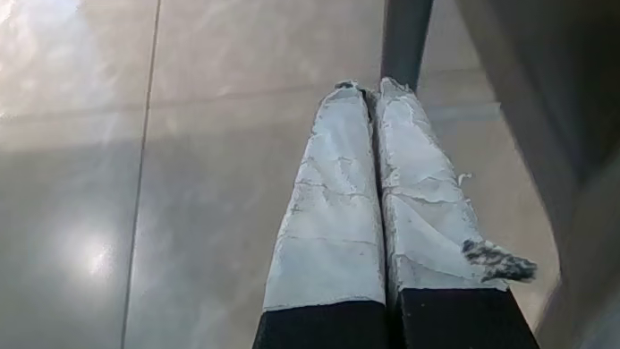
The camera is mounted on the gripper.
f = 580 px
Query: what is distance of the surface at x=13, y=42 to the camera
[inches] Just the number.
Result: 45.5
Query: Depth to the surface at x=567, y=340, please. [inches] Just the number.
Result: 9.2
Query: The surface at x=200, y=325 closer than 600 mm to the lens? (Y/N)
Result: N
